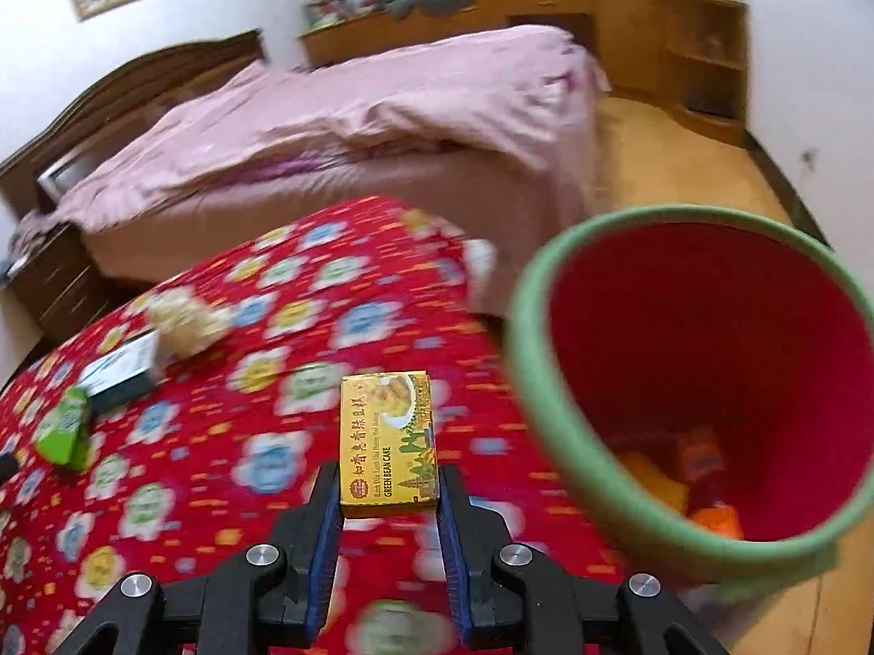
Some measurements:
the red flowered cloth at column 239, row 416-the yellow green bean cake box at column 388, row 437 closer to camera = yellow green bean cake box
3D distance between the yellow green bean cake box at column 388, row 437 and the red flowered cloth at column 239, row 416 (centimetres) = 15
